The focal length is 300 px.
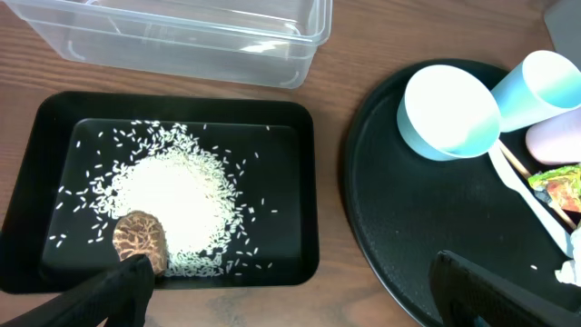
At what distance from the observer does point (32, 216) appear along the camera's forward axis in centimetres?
26.7

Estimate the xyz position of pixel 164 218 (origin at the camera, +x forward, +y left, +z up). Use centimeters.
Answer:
(29.8, 13.0, -5.5)

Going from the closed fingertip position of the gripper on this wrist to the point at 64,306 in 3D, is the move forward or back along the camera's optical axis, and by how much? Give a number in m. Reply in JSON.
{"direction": "back", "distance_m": 0.033}

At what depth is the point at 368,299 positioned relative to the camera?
30.2cm

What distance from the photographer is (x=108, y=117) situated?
12.72 inches

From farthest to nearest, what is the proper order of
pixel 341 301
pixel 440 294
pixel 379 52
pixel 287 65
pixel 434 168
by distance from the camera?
1. pixel 379 52
2. pixel 434 168
3. pixel 287 65
4. pixel 341 301
5. pixel 440 294

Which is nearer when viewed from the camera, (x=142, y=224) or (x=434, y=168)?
(x=142, y=224)

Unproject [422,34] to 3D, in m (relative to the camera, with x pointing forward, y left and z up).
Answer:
(0.438, -0.194, 0.194)

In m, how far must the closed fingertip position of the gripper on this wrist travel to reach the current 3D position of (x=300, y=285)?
0.22

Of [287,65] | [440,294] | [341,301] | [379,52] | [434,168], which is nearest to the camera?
[440,294]

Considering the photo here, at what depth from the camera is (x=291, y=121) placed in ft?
1.12

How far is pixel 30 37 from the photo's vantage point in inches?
13.73

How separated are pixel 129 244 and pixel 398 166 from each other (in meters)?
0.30

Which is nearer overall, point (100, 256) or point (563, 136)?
point (100, 256)

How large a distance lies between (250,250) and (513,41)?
1.663 ft

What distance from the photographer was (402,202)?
340mm

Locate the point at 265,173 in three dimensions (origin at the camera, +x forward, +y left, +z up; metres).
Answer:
(0.330, 0.030, -0.010)

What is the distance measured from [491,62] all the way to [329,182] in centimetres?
32.5

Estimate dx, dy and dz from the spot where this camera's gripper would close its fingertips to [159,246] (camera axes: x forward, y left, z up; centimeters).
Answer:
(17.9, 12.4, -4.3)

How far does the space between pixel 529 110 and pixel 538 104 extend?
0.01 metres

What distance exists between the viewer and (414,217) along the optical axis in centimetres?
33.6

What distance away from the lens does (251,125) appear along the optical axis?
34.6cm

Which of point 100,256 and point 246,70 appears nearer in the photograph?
point 100,256

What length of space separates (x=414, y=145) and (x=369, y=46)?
0.16 meters

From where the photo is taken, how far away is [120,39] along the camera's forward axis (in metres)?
0.30

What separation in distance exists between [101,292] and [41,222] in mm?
281

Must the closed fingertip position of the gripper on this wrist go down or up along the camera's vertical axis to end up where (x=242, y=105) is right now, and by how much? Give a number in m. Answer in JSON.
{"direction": "up", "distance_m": 0.098}
